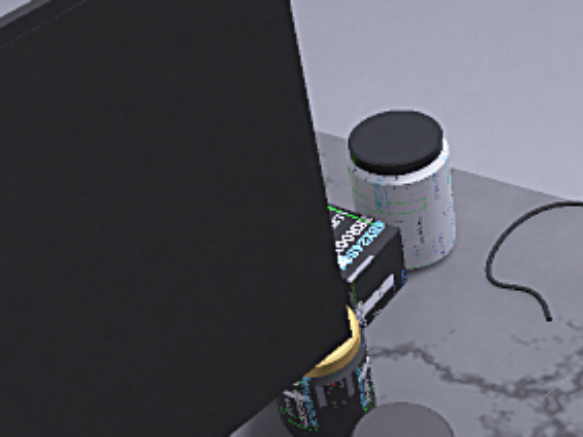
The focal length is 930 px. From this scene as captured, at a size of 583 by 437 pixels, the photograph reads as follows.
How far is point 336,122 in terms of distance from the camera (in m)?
2.630

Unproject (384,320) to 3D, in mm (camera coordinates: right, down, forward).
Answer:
(79, 89, 838)

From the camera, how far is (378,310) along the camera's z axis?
0.840 metres

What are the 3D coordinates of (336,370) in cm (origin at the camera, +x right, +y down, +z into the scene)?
(3.2, 11.0, 69.3)

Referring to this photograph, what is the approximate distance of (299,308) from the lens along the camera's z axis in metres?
0.597

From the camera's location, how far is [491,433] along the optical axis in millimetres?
736

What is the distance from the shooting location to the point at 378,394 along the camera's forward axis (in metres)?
0.778

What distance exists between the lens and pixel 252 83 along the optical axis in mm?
489

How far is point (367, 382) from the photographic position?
2.387ft

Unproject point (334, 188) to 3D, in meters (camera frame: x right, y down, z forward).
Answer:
(0.044, -0.032, 0.987)

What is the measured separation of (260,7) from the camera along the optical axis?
471 mm

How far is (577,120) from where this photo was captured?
96.90 inches
